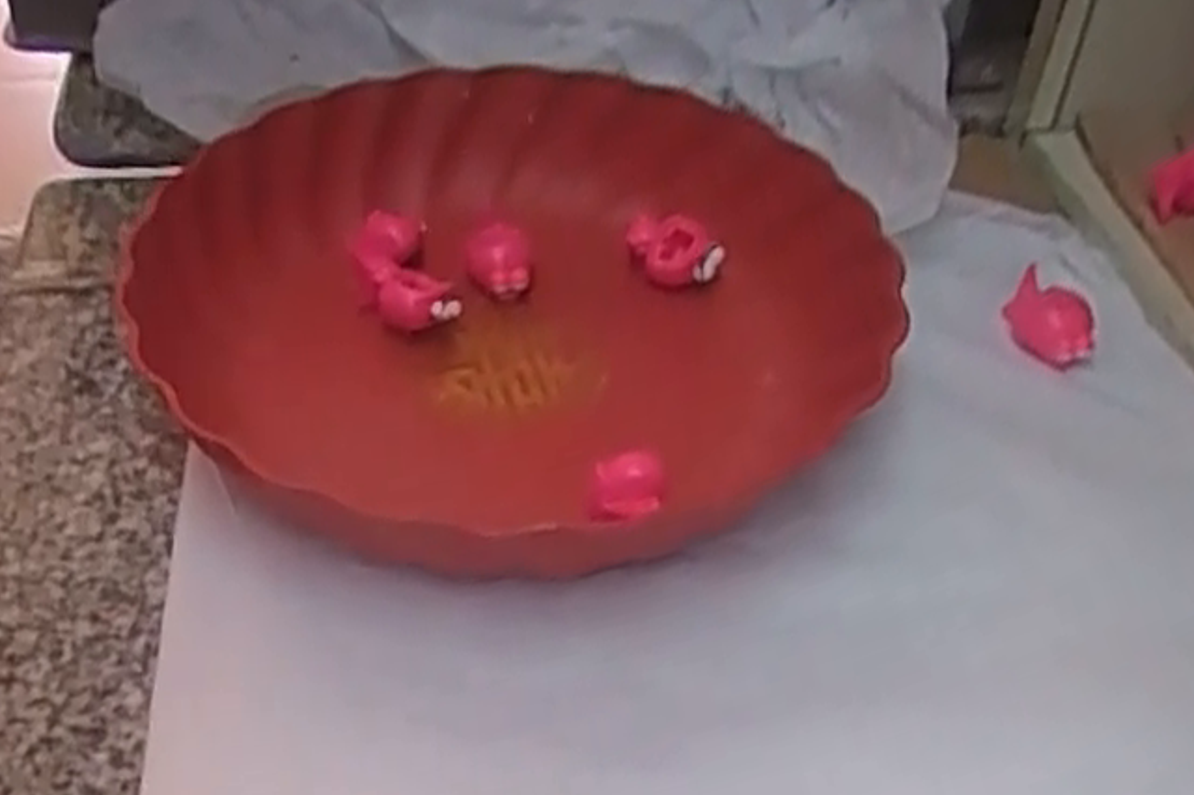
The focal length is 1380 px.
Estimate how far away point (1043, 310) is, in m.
0.483
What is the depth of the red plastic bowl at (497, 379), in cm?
48.7
